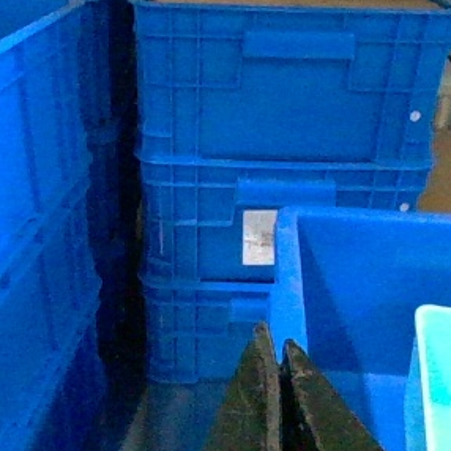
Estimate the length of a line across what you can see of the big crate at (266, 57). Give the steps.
Physical span ≈ 29.1 cm
Opposite edges: (138, 52), (443, 66)
Span in the image = sqrt((443 - 138)^2 + (66 - 52)^2) = 305 px
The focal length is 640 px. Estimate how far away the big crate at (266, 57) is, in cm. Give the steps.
Depth = focal length * physical span / span in the image = 640 * 29.1 / 305 = 61.1 cm
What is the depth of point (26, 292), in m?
0.525
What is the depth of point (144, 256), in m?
0.719
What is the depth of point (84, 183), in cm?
63.5
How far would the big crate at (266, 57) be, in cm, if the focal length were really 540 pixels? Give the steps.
Depth = focal length * physical span / span in the image = 540 * 29.1 / 305 = 51.5 cm
